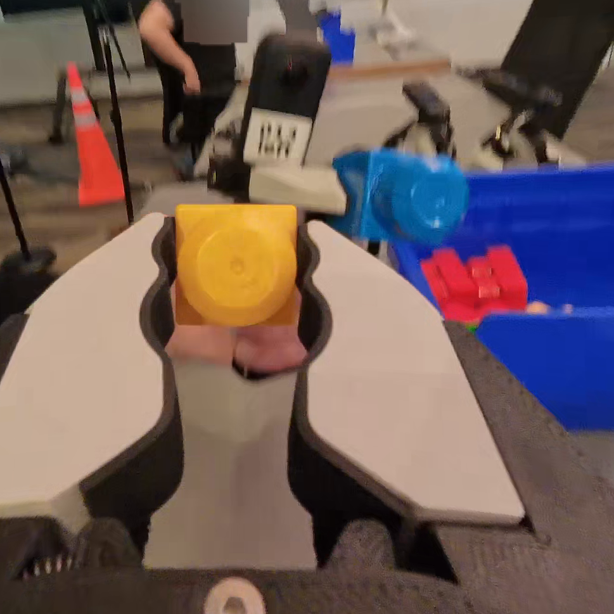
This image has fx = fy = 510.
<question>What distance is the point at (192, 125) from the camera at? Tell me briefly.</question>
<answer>The point at (192, 125) has a depth from the camera of 2200 millimeters.</answer>
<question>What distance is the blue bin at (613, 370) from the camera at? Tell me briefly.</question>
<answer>The blue bin at (613, 370) has a depth from the camera of 324 millimeters.</answer>
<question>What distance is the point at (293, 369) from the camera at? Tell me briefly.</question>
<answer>The point at (293, 369) has a depth from the camera of 293 millimeters.</answer>
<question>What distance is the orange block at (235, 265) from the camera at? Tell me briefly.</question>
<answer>The orange block at (235, 265) has a depth from the camera of 112 millimeters.</answer>
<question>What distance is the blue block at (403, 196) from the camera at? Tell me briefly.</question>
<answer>The blue block at (403, 196) has a depth from the camera of 164 millimeters.</answer>
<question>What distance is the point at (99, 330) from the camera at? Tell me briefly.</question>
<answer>The point at (99, 330) has a depth from the camera of 87 millimeters.</answer>
